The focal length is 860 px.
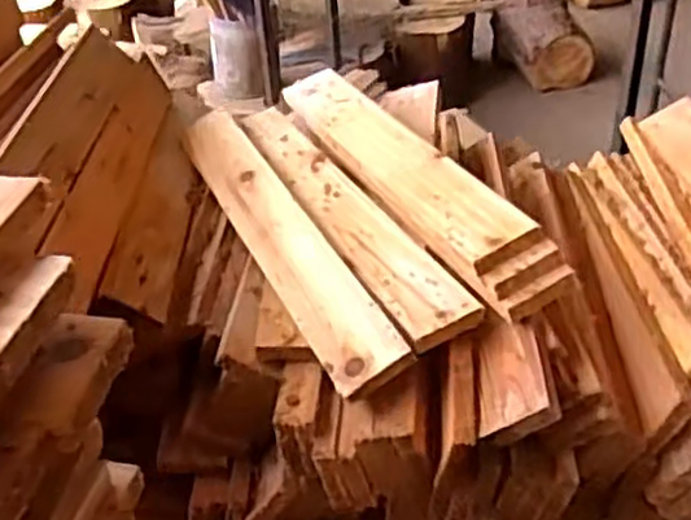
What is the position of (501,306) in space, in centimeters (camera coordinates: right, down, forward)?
(13.8, 4.2, 78.1)

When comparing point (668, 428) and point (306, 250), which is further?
point (306, 250)

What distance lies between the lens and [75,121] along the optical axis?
3.003ft

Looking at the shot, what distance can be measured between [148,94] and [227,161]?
0.570ft

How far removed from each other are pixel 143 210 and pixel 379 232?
262mm

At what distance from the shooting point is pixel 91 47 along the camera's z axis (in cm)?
99.8

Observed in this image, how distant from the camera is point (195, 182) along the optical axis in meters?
1.04

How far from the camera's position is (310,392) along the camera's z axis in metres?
0.80

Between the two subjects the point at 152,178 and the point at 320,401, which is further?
the point at 152,178

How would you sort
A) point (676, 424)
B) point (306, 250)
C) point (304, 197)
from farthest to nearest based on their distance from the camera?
point (304, 197) > point (306, 250) > point (676, 424)

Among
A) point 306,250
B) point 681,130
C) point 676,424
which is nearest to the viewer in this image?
point 676,424

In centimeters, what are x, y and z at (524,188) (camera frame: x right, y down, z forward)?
(22.8, -9.2, 112.0)

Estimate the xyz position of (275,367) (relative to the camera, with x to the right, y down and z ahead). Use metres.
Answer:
(-0.067, 0.103, 0.822)

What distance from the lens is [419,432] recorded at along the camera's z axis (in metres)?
0.75

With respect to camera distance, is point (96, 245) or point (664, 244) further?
point (664, 244)

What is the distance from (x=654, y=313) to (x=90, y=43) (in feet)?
2.28

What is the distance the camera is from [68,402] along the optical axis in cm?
37.8

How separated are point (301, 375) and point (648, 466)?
0.32 m

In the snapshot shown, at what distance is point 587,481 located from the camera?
80.4 cm

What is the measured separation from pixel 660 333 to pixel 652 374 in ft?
0.19

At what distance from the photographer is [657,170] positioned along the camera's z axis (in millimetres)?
1091

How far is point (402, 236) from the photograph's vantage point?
0.89m

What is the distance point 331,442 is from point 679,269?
42.8 centimetres
